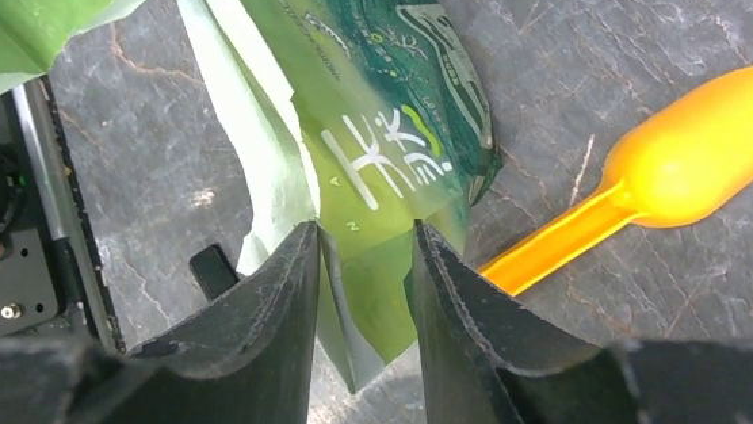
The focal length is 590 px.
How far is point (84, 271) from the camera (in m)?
0.409
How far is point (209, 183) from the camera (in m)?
0.390
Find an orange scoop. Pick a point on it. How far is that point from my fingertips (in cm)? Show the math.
Where the fingertips would meet: pixel (364, 236), depth ≈ 14.9 cm
Orange scoop: pixel (711, 141), depth ≈ 29.7 cm
Forward = object depth - fingertip depth = 29.7 - 14.9 = 14.8 cm
Right of the fingertips ≈ 17.5 cm
Down from the fingertips ≈ -3.0 cm
Total distance = √(forward² + right² + down²) = √(14.8² + 17.5² + (-3.0)²) = 23.1 cm
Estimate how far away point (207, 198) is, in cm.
39.0
